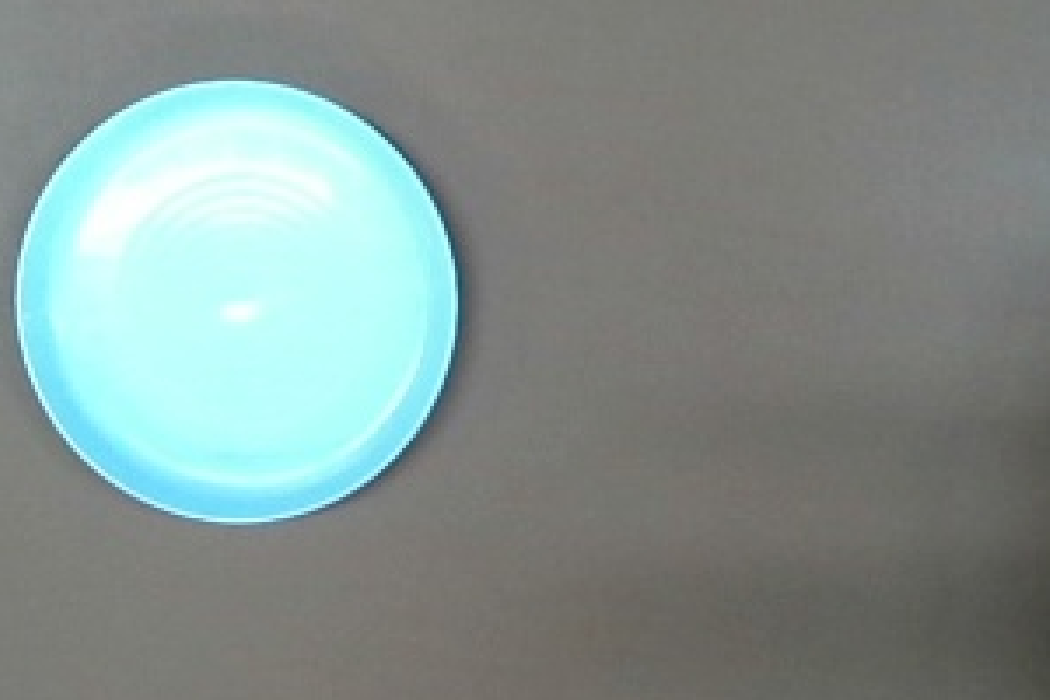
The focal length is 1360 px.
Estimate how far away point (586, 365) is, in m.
0.590
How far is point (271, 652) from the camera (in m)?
0.601
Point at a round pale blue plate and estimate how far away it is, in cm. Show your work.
Location: (239, 299)
Endpoints: (15, 302), (460, 302)
Apparent span = 460 − 15 = 445 px
True span ≈ 18.7 cm
Distance from the camera = focal length × true span / apparent span = 1360 × 18.7 / 445 = 57.2 cm
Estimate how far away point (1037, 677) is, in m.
0.603
